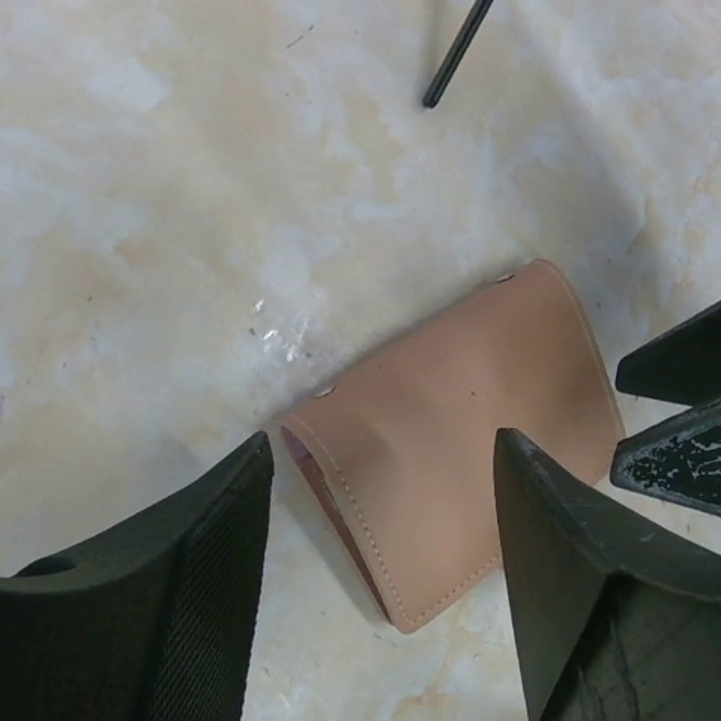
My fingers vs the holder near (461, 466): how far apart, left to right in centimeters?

right: 2.2

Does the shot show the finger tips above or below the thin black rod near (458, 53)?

below

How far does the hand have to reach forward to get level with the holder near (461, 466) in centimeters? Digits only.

1.8

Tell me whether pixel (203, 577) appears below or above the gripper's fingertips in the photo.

below

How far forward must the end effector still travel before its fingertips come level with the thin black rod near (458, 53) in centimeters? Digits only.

12.8

